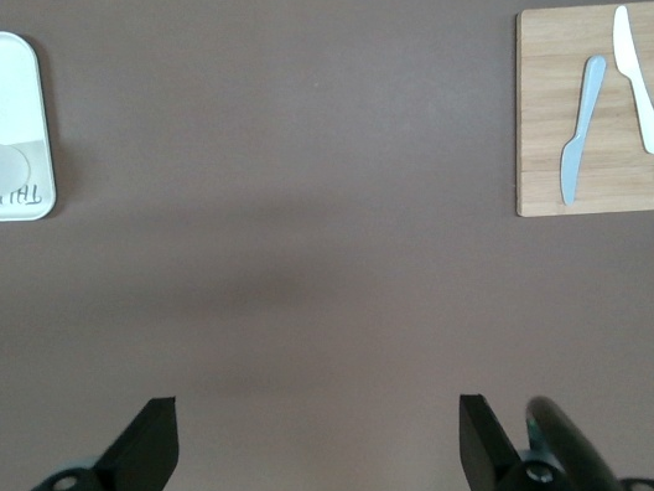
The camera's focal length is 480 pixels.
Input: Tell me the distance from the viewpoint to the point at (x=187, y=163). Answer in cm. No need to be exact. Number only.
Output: 59
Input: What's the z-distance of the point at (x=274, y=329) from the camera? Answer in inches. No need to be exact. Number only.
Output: 25
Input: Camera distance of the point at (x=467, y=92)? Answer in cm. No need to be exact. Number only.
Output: 56
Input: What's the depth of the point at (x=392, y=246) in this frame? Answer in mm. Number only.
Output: 599
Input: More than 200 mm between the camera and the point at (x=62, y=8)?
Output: Yes.
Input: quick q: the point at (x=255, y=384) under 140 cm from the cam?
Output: Yes.
